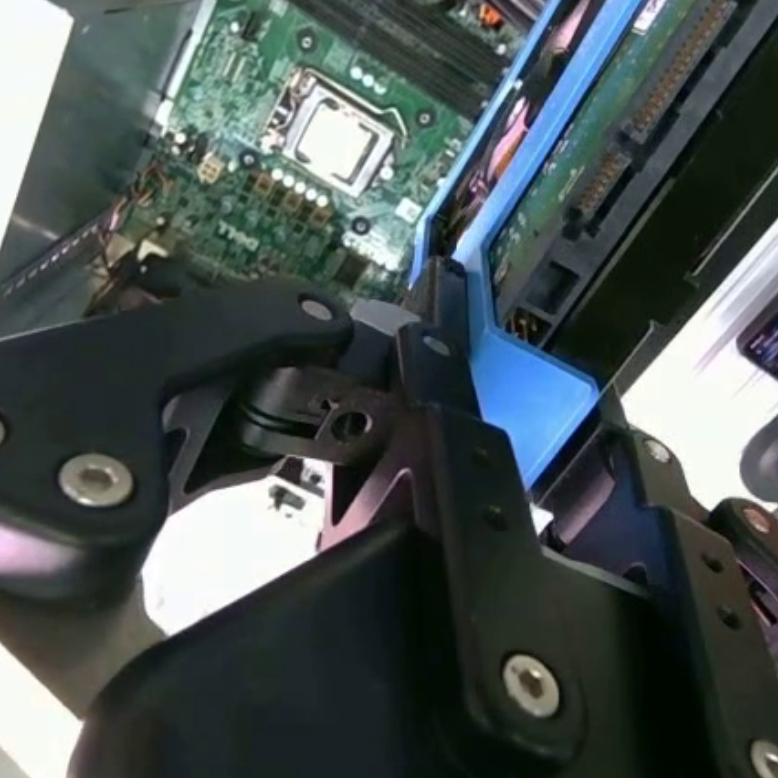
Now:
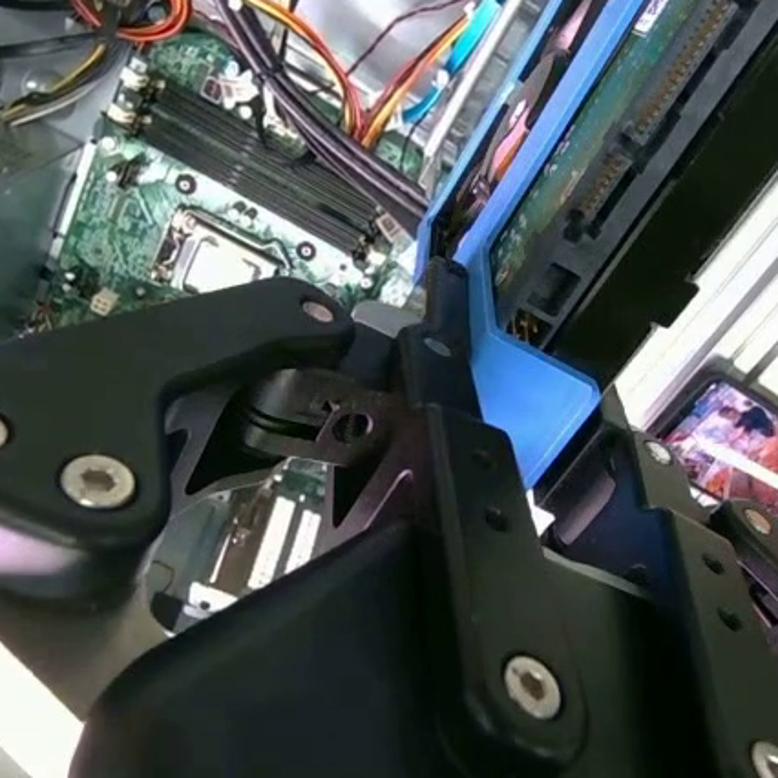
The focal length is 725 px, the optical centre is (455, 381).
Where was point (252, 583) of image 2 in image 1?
hidden
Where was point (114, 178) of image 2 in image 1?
[236, 29]
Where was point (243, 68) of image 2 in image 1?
out of view
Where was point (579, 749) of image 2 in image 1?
on the gripper
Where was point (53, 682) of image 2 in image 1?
on the gripper
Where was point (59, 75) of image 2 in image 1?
out of view
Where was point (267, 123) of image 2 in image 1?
out of view
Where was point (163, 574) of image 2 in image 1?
hidden
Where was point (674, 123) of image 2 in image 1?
moved
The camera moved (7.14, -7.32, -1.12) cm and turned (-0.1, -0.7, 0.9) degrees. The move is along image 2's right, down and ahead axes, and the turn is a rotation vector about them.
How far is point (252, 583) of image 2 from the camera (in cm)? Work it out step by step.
Same point in image 1: hidden, so can't triangulate
Estimated depth ≈ 42.3 cm
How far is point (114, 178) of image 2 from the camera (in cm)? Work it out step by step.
Same point in image 1: (236, 29)
Lens distortion: small
With the camera's turn undone = (236, 29) rotated by (0.1, 0.7, -0.9) degrees = (240, 32)
Parallax in y = 32 - 178 = -146 px
Pixels from centre = 32 - 381 = -349 px
Depth = (focal length × move down - pixels from centre × move ahead) / parallax = (725 × (-7.32) - (-349) × (-1.12)) / (-146) = (-5307 - 390.88) / (-146) = -5697.88 / (-146) = 39.0 cm
